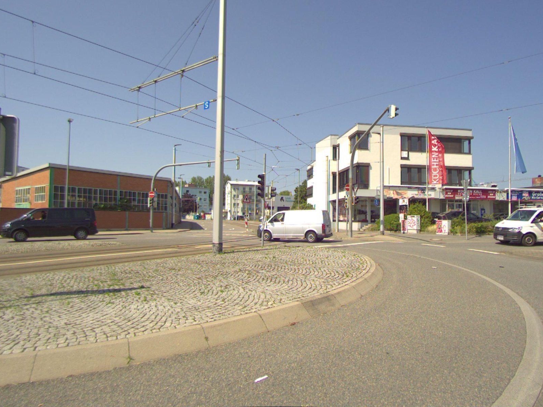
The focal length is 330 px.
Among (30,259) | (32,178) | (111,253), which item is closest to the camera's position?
(30,259)

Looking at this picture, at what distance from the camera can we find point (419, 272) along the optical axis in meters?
7.90

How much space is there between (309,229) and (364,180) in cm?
2673

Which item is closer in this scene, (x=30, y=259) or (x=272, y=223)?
(x=30, y=259)

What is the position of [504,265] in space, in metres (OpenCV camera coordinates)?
(7.06, 1.80, 9.90)

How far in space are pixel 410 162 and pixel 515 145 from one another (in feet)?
46.3

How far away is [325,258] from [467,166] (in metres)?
36.3

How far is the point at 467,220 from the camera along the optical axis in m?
23.2

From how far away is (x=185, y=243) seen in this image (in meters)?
18.7

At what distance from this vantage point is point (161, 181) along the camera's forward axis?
38.8 meters

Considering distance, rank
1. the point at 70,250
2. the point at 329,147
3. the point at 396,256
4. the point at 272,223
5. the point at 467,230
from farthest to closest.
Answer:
the point at 329,147 > the point at 467,230 > the point at 272,223 > the point at 70,250 > the point at 396,256

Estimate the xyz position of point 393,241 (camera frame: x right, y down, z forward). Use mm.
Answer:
(7057, 2085, 19017)

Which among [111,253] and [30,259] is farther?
[111,253]

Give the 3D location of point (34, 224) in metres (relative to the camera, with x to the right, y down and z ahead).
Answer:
(-13.79, 1.18, 19.88)

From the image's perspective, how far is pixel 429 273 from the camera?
7769 mm

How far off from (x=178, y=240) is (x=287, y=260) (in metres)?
12.5

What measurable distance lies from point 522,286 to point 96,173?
34.7 metres

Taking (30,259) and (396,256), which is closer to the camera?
(396,256)

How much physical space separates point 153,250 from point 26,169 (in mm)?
26325

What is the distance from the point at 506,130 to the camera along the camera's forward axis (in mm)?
23921

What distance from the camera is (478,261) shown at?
10.6 m

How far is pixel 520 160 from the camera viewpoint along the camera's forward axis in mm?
23245

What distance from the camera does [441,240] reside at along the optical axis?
61.8 ft
